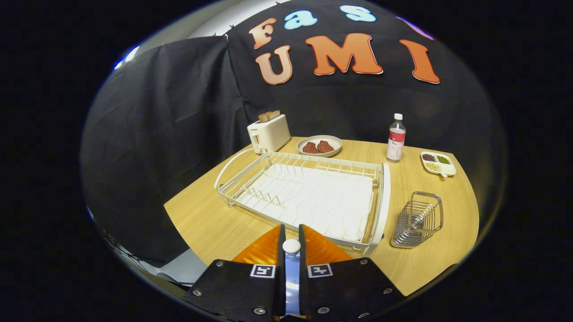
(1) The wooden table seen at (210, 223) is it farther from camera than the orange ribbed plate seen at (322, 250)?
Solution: yes
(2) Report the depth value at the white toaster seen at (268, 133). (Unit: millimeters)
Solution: That's 585 mm.
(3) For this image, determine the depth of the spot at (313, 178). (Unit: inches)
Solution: 16.9 in or so.
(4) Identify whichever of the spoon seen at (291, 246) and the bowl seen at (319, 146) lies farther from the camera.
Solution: Looks like the bowl.
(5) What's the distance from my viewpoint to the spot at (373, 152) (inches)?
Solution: Estimated at 20.5 in.
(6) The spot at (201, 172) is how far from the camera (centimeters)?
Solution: 92.6 cm or so.
